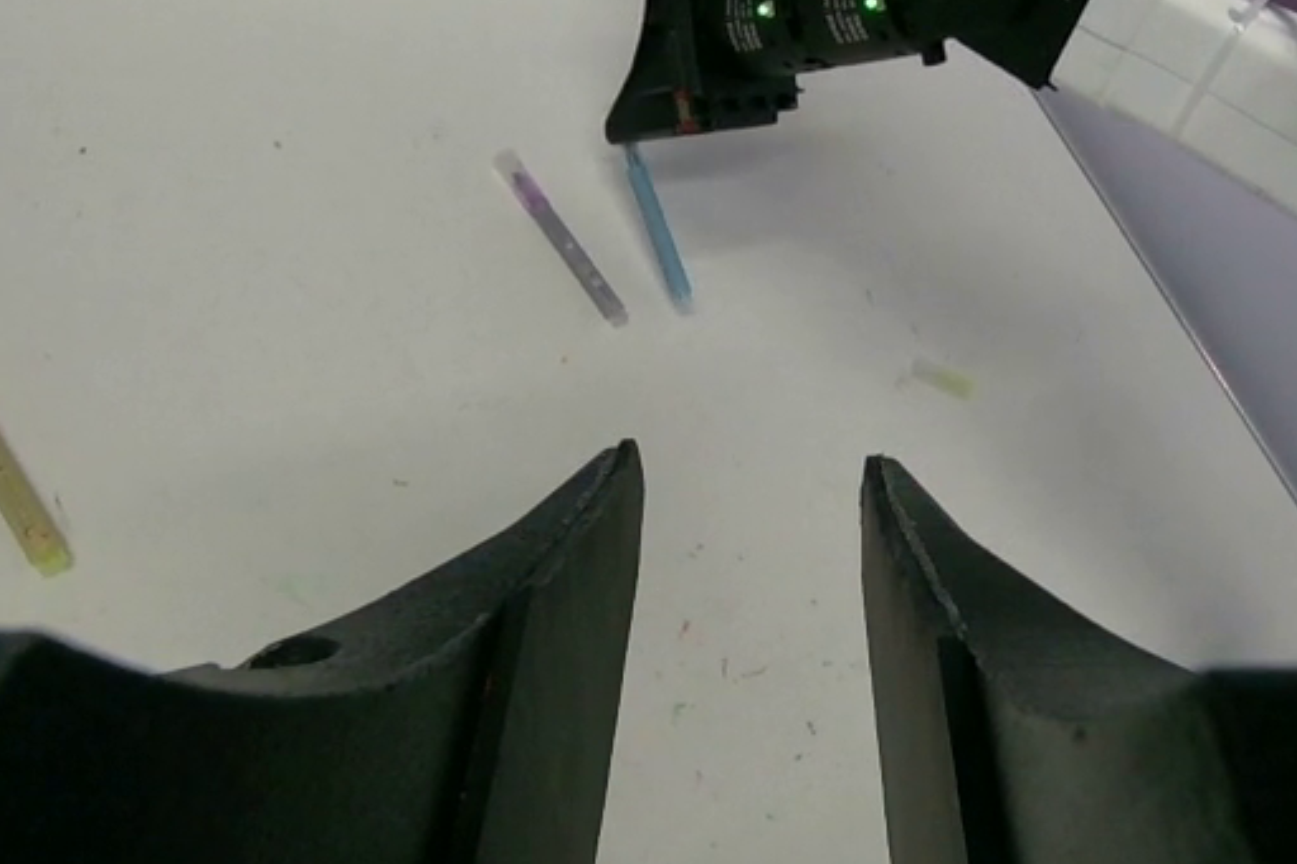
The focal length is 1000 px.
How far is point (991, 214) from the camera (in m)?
0.75
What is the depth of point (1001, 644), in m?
0.08
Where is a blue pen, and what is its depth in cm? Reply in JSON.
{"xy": [639, 178], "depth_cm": 59.9}
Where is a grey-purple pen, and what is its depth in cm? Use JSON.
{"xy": [510, 171], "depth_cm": 56.4}
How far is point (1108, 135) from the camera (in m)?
0.88
